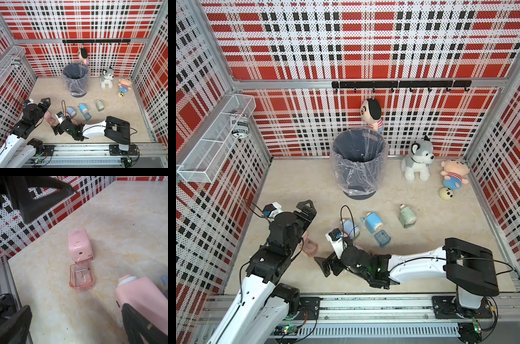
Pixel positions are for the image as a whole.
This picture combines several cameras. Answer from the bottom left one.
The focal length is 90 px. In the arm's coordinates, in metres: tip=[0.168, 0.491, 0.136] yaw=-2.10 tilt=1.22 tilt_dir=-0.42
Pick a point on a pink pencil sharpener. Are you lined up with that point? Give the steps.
Pink pencil sharpener: pixel (80, 245)
Where the gripper would land if lowered vertically: (94, 330)
Offset right in the image ≈ -0.001 m
Offset up in the image ≈ 0.141 m
Image right, in the arm's axes = (cos(yaw), sin(yaw)) = (cos(-2.10), sin(-2.10)) = (-0.505, -0.863)
Image up, in the arm's axes = (-sin(yaw), cos(yaw)) = (0.863, -0.505)
Move = offset right × image right + offset up × image up = -0.001 × (-0.505, -0.863) + 0.141 × (0.863, -0.505) = (0.122, -0.070) m
Target = tip + move = (0.168, 0.491) + (0.122, -0.070) = (0.290, 0.421) m
Length of the move = √(0.122² + (-0.070)²) = 0.141 m
Lined up (within 0.02 m)? 0.141 ≥ 0.02, so no
